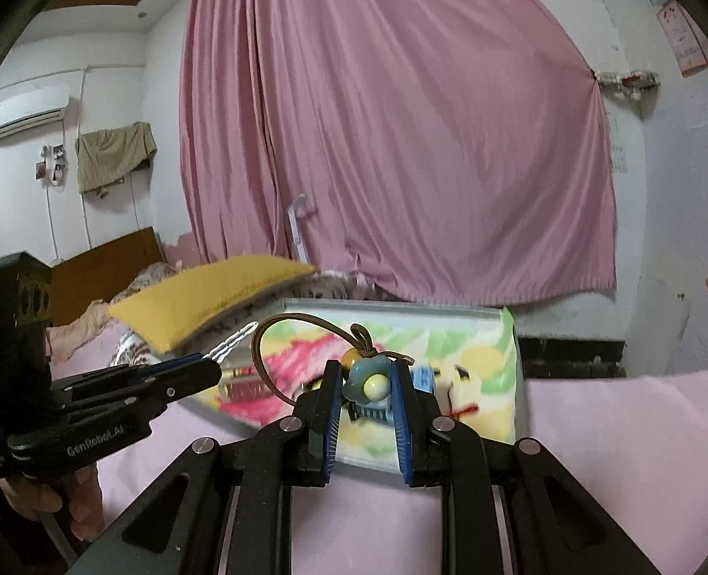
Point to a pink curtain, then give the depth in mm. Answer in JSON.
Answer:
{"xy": [398, 167], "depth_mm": 1181}

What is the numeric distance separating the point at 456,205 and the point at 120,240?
8.130 feet

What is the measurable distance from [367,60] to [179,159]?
5.143 ft

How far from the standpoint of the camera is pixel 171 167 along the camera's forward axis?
5.995 ft

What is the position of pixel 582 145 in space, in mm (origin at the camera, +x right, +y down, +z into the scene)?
(923, -591, 789)

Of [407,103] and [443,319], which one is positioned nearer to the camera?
[443,319]

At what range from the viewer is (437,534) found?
12.8 centimetres

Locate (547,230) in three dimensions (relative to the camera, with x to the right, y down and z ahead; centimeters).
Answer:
(81.0, -24.7, 100.0)

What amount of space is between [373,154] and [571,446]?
1284mm

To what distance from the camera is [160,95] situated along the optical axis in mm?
1639

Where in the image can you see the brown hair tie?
(314,350)

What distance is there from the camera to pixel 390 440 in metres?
0.210

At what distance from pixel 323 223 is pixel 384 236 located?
338 mm

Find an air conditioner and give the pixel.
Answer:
(30, 111)

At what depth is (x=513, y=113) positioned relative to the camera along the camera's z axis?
862 mm

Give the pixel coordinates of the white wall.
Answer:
(112,50)

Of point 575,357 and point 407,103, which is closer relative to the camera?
point 407,103

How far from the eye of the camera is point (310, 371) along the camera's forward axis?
321mm

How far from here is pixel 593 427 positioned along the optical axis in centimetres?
16.4

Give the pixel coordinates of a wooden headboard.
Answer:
(107,270)

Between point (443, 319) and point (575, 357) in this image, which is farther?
point (575, 357)

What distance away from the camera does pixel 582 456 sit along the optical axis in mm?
145
